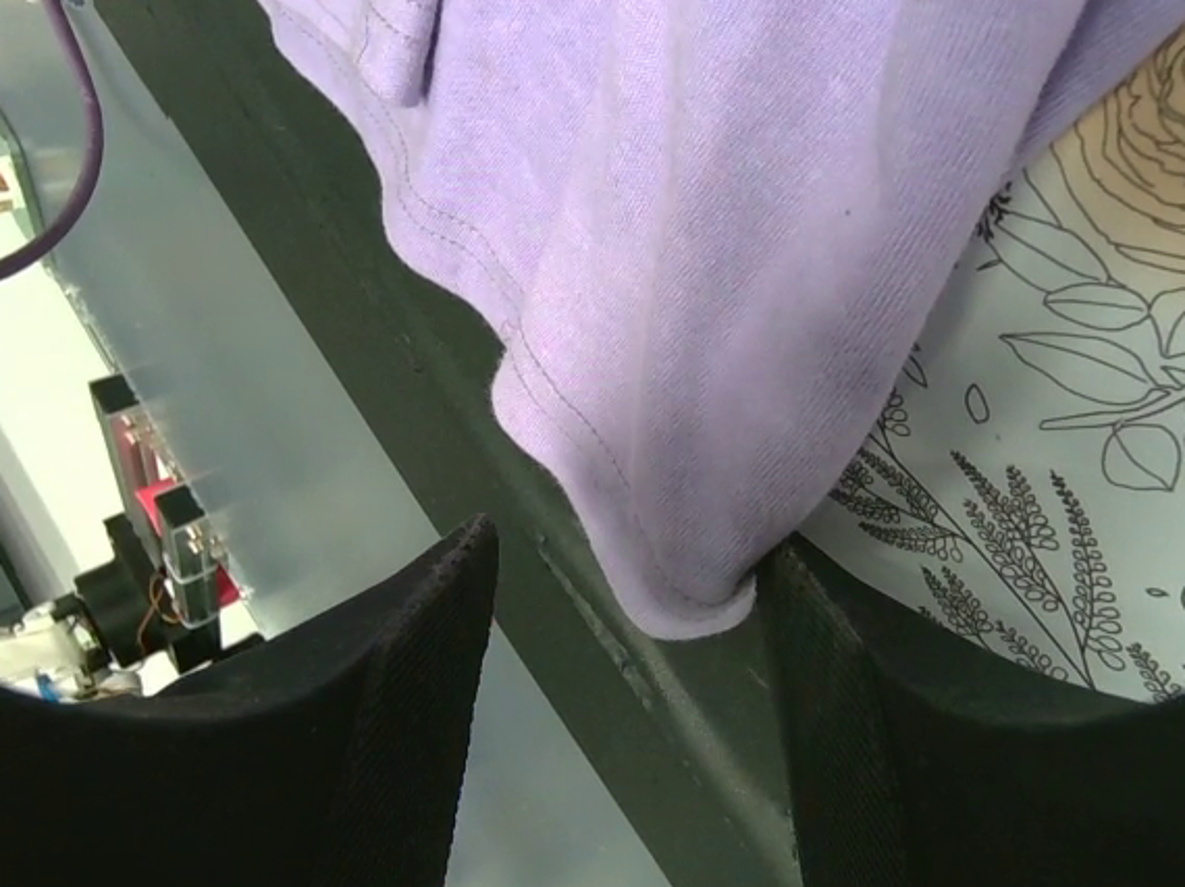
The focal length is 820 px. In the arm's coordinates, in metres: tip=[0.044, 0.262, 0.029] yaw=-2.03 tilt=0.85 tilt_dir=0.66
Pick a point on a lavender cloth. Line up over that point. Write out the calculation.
Lavender cloth: at (703, 154)
Spot straight below the gripper: (625, 533)
Error right in the image ≈ 0.011 m
Error up in the image ≈ 0.069 m
Image right, in the arm's axes = (cos(yaw), sin(yaw)) = (cos(-2.03), sin(-2.03)) = (-0.443, -0.896)
Image up, in the arm's axes = (-sin(yaw), cos(yaw)) = (0.896, -0.443)
Move = error right × image right + error up × image up = 0.011 × (-0.443, -0.896) + 0.069 × (0.896, -0.443) = (0.057, -0.040) m
Target = tip + move = (0.044, 0.262) + (0.057, -0.040) = (0.101, 0.222) m
Length of the move = √(0.057² + (-0.040)²) = 0.070 m
Lined up before moving (within 0.02 m)? 0.070 ≥ 0.02, so no
